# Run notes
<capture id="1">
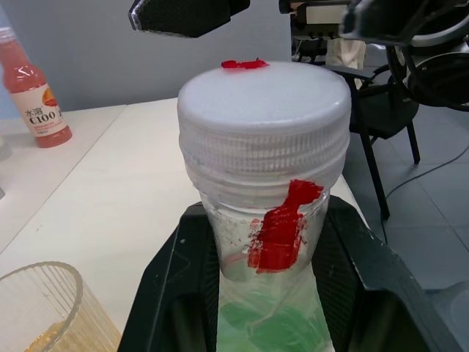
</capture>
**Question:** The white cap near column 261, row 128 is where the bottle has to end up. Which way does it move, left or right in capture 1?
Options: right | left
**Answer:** right

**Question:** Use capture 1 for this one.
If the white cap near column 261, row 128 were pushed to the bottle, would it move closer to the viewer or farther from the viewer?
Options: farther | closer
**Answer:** farther

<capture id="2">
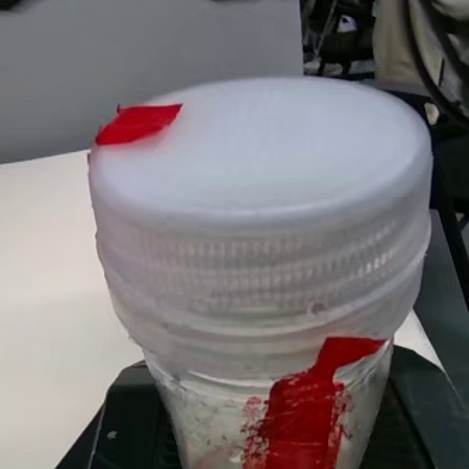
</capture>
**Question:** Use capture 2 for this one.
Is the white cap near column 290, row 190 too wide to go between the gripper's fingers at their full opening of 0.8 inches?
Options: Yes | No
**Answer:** Yes

